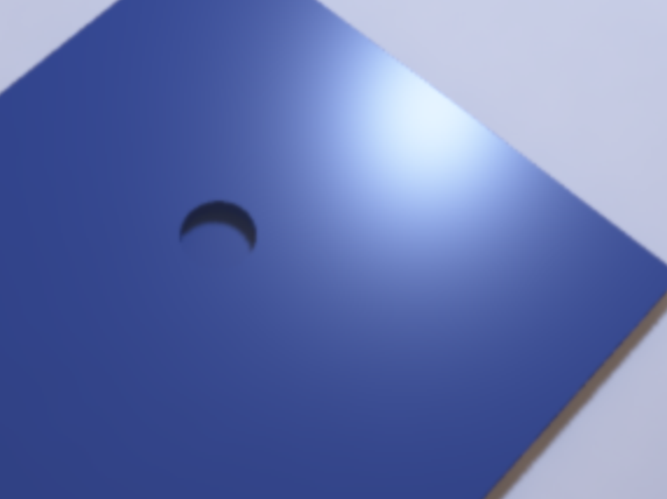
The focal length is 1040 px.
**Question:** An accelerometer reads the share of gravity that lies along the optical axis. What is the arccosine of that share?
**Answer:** 27°

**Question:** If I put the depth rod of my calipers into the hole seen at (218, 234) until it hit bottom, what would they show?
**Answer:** 0.6cm

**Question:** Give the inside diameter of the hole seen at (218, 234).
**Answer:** 2.1cm

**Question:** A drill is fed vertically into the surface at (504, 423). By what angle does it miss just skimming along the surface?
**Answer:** 90°

